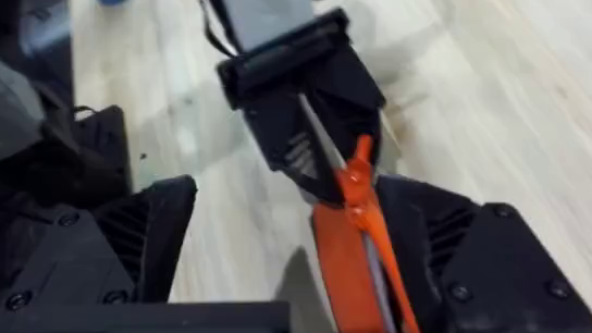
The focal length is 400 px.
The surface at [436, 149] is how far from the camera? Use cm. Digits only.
37.1
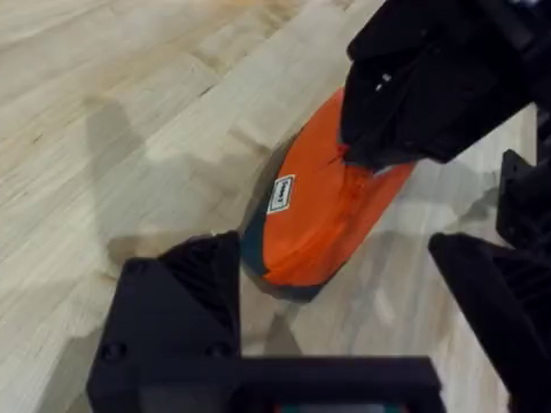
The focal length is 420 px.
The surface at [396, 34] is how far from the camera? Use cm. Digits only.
23.0
